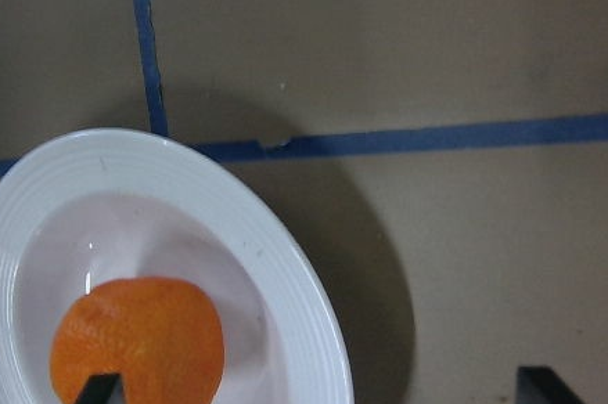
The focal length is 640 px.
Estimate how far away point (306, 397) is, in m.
0.271
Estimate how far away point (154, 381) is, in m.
0.265
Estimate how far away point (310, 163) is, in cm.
28.6
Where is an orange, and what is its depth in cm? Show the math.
Position in the image: (150, 329)
Edge pixels: (66, 314), (216, 389)
Apparent size = √((216 − 66)² + (389 − 314)²) = 168 px
Actual size ≈ 7.5 cm
Distance = focal length × actual size / apparent size = 640 × 7.5 / 168 = 28.6 cm
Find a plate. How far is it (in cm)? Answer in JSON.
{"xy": [101, 205], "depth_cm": 31.2}
